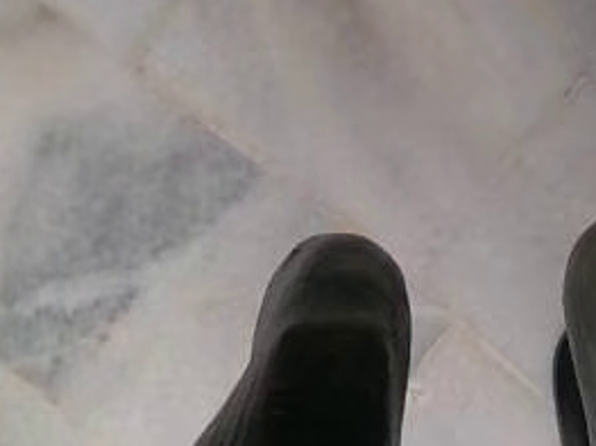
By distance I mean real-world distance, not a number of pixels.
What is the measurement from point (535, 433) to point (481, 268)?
123 mm

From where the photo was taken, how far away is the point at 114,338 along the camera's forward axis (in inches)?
28.86

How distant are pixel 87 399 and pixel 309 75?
302mm

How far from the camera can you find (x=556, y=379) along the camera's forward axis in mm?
633

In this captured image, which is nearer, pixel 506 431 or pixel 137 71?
pixel 506 431

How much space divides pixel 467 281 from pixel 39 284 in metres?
0.335

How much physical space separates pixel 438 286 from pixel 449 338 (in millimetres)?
38

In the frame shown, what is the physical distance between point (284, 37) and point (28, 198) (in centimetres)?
23.9

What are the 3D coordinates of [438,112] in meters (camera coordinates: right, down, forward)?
(0.101, -0.080, 0.661)

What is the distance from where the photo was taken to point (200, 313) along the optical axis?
0.712 metres

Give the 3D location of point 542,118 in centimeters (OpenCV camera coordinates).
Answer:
(17.2, -7.4, 63.9)

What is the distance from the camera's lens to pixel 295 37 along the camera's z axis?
69.3 cm

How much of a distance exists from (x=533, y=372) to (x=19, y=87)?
17.81 inches

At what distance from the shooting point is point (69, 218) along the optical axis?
0.745 m

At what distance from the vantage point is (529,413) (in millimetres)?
638

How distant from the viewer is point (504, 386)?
64.4 cm

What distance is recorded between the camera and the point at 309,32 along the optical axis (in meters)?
0.690

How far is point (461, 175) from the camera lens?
2.149 feet

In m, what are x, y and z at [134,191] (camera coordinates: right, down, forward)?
(-0.122, -0.024, 0.729)

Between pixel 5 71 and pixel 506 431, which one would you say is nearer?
pixel 506 431
